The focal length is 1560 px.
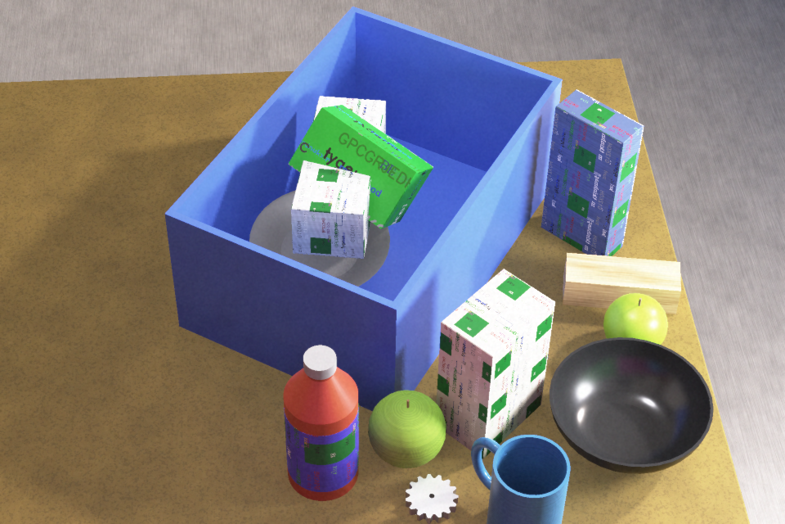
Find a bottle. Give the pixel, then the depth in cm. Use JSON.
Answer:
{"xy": [321, 427], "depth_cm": 143.2}

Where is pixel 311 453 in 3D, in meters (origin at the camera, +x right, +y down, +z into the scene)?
(-0.076, 0.180, 1.463)

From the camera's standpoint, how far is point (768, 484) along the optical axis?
2294 millimetres

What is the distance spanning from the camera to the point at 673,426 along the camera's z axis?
157.5 centimetres

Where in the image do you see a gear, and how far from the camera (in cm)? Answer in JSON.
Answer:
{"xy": [431, 499], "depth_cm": 150.9}

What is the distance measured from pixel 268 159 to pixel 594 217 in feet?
1.18

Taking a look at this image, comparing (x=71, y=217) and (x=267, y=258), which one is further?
(x=71, y=217)

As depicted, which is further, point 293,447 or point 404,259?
point 404,259

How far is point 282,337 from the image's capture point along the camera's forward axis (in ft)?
5.20

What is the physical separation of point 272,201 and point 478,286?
25.3cm

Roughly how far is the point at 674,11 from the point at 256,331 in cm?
170.7

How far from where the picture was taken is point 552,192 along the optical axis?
1.73 m

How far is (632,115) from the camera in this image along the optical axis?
1909 millimetres

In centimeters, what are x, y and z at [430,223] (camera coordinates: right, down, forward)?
(4.3, -4.4, 177.4)

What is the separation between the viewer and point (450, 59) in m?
1.74

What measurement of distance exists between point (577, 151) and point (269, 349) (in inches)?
15.26

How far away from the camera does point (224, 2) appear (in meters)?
3.06

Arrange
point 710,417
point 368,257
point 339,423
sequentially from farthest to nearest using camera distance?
1. point 368,257
2. point 710,417
3. point 339,423

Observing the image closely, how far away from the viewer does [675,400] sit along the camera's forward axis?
1588mm
